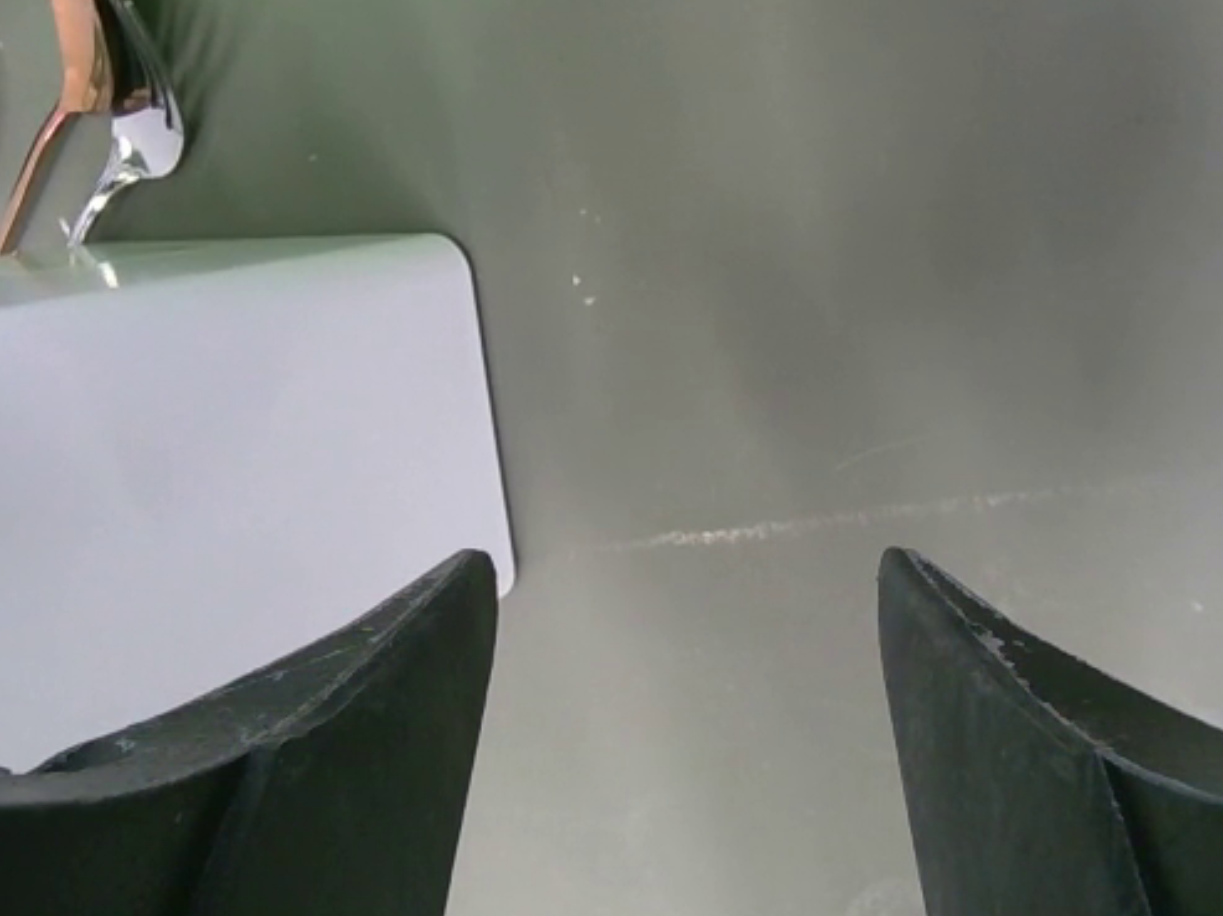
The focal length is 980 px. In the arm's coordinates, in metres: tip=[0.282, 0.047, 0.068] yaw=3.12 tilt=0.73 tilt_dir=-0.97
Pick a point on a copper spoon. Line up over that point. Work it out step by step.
Copper spoon: at (83, 26)
Going straight down, the gripper lands at: (818, 465)
Offset right in the image ~ -0.198 m
Offset up in the image ~ 0.089 m
Image right, in the arm's axes = (cos(yaw), sin(yaw)) = (cos(3.12), sin(3.12)) = (-1.000, 0.022)
Image up, in the arm's axes = (-sin(yaw), cos(yaw)) = (-0.022, -1.000)
Move = offset right * image right + offset up * image up = -0.198 * (-1.000, 0.022) + 0.089 * (-0.022, -1.000) = (0.196, -0.093) m
Target = tip + move = (0.282, 0.047) + (0.196, -0.093) = (0.478, -0.046) m
Distance to move = sqrt(0.196**2 + (-0.093)**2) = 0.217 m
Lined up already (within 0.02 m)? 0.217 >= 0.02, so no
